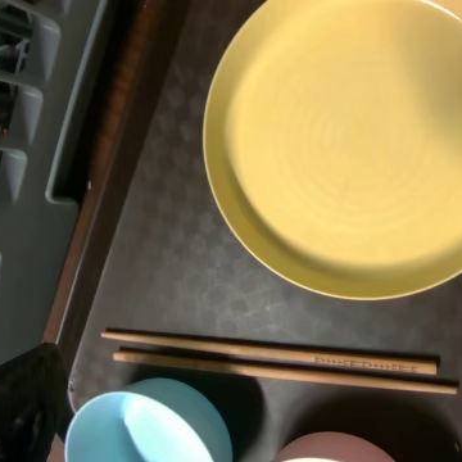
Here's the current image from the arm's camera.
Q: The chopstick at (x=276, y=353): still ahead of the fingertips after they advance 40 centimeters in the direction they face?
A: no
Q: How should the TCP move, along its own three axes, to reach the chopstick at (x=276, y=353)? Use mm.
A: 6 millimeters right / 120 millimeters down / 147 millimeters forward
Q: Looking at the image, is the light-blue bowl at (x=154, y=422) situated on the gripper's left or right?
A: left
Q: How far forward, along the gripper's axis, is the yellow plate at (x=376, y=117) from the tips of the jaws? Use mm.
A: 175 millimeters
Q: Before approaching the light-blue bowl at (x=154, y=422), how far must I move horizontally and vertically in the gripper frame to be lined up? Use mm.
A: 86 millimeters left / 195 millimeters down
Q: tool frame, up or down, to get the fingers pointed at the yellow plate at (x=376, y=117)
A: up
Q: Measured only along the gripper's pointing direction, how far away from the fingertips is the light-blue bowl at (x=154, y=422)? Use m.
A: 0.154 meters
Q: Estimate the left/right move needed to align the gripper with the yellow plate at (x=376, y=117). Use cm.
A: 6.3 centimeters right
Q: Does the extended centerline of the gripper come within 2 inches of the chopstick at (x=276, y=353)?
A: no
